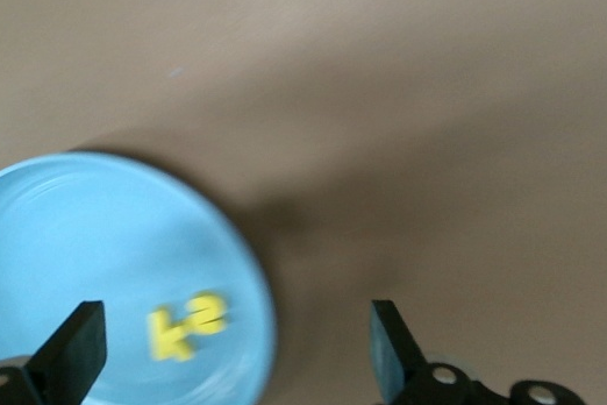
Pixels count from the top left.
Input: Hey, is the blue plate at (x=68, y=250) within 10 cm of your fingertips right now?
Output: no
